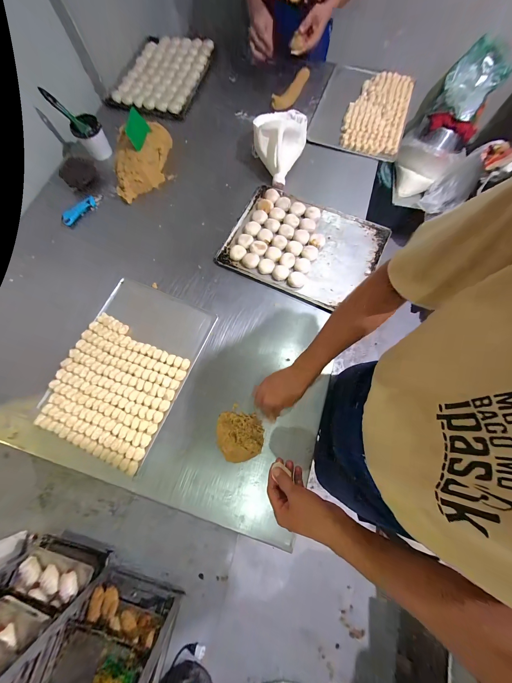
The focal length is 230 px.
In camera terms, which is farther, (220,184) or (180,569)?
(180,569)

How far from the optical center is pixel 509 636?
0.825ft

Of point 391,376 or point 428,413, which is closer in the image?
point 428,413

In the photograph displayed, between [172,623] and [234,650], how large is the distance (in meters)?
0.354

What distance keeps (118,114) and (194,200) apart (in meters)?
0.624

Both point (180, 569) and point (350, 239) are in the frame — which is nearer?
point (350, 239)

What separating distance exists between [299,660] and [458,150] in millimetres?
2816

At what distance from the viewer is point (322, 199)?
1.026 metres

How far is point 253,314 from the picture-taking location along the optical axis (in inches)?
28.74

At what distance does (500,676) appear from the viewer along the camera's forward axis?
0.793 feet

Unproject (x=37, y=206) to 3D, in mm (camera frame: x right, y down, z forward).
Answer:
(-726, -449, 774)

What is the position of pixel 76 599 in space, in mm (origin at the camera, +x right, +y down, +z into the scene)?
(-822, 1178, 1064)

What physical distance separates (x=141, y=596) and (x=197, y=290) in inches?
61.39

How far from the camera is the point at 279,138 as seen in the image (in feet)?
2.419

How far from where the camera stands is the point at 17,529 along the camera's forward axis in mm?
1368

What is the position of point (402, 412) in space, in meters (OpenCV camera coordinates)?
(0.213, 0.102, 0.337)

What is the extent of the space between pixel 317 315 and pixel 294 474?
0.424 m

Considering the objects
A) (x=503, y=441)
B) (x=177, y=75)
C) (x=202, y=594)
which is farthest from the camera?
(x=202, y=594)

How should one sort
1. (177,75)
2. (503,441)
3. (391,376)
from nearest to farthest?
1. (503,441)
2. (391,376)
3. (177,75)

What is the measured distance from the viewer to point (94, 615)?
105.3 cm

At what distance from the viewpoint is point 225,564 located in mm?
1294

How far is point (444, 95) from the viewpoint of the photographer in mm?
1176

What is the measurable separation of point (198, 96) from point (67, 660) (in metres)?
2.346
